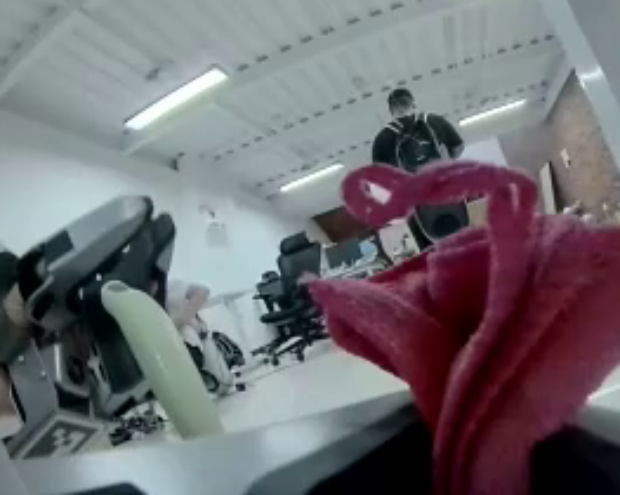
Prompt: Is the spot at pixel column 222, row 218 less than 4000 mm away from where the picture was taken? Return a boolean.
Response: false

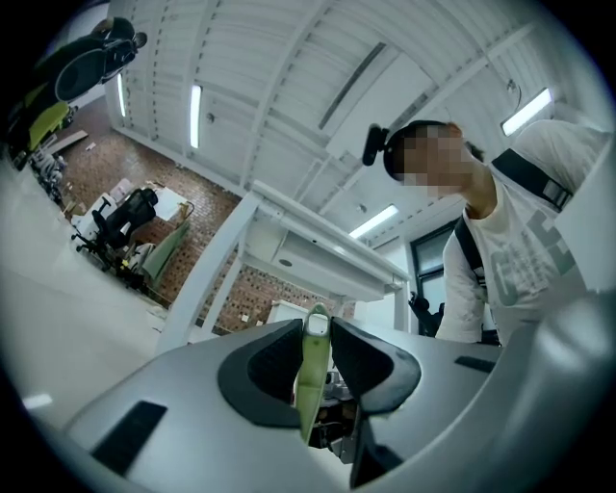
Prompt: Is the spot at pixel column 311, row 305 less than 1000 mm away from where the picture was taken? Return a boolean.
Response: false

